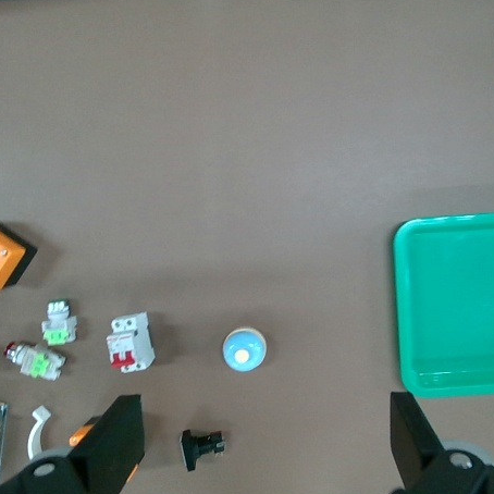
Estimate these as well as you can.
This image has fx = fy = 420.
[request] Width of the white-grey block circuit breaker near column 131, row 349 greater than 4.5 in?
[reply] no
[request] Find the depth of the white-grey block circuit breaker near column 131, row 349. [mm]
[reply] 577 mm
